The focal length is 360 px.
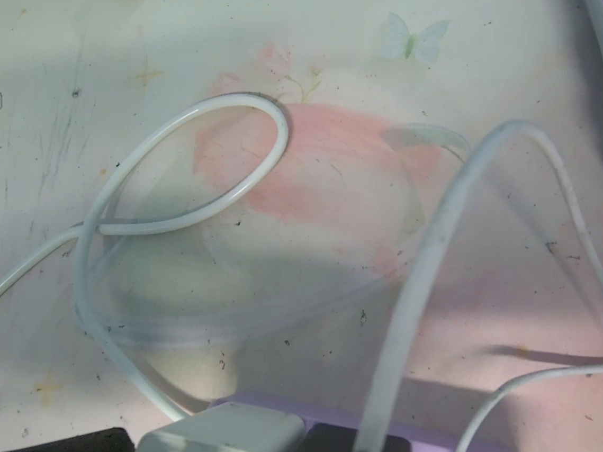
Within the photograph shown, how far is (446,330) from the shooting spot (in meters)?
0.185

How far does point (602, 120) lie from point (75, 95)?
14.58 inches

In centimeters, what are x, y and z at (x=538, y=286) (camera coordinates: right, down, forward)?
(12.8, 3.0, 17.9)

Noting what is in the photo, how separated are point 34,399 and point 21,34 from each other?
0.944 ft

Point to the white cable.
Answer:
(405, 301)

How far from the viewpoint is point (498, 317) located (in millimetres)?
180

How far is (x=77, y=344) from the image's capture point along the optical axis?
250mm

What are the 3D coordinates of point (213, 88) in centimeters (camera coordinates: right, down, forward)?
(-6.2, -9.1, 28.0)

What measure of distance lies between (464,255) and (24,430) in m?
0.302

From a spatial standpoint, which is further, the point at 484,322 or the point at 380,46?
the point at 380,46

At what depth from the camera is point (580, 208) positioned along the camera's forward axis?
18.5cm

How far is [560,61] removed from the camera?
0.212m

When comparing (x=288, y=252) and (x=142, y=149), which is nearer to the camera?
(x=288, y=252)

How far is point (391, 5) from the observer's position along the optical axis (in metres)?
0.257

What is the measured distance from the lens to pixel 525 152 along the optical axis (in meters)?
0.202

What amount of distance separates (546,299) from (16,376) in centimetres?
34.2

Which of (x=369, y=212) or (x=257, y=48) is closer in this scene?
(x=369, y=212)

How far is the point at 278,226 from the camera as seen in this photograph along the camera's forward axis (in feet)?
0.762
